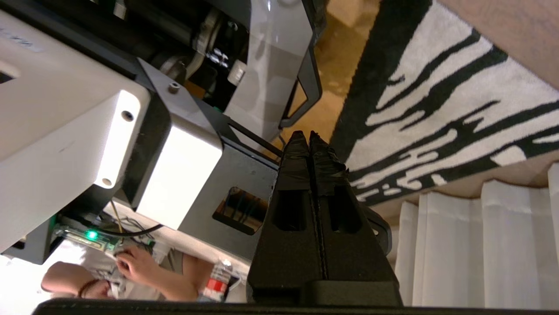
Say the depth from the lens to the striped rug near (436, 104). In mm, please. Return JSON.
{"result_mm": 691}
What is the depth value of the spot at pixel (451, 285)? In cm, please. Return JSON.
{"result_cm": 86.0}
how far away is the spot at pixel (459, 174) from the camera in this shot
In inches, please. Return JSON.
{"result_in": 34.9}
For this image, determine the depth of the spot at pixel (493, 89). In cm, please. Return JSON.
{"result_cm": 60.8}
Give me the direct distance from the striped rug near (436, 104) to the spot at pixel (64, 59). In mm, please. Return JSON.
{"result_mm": 733}
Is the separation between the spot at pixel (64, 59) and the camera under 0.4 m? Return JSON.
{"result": true}
